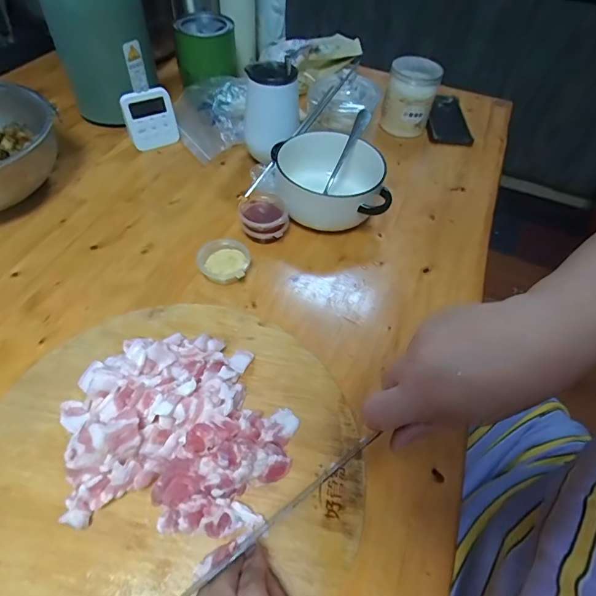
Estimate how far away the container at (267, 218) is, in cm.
53.9
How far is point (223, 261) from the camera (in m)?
0.482
